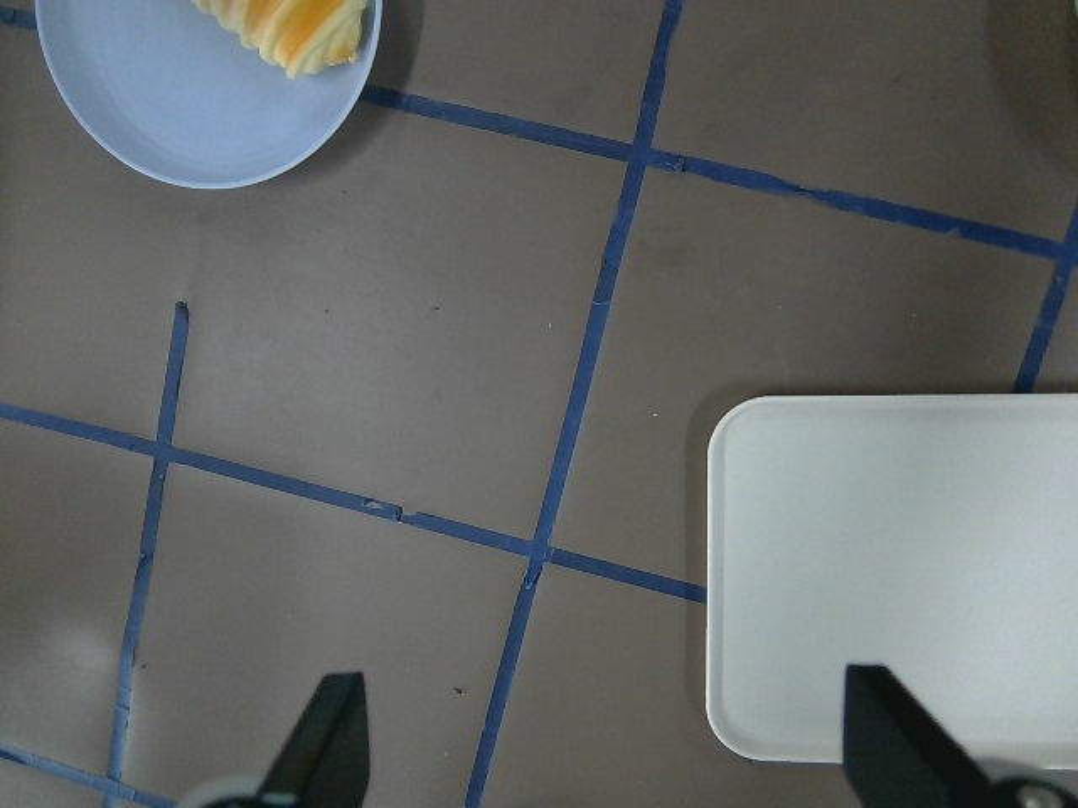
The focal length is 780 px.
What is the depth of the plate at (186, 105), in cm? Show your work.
Real size ≈ 17.3 cm
Opposite edges: (61, 94), (357, 94)
Size in the image = 357 − 61 = 296 px
Distance from the camera = focal length × real size ÷ size in the image = 780 × 17.3 ÷ 296 = 45.6 cm
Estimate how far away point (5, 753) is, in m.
0.540
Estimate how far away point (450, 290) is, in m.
0.459
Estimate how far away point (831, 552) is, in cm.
45.5
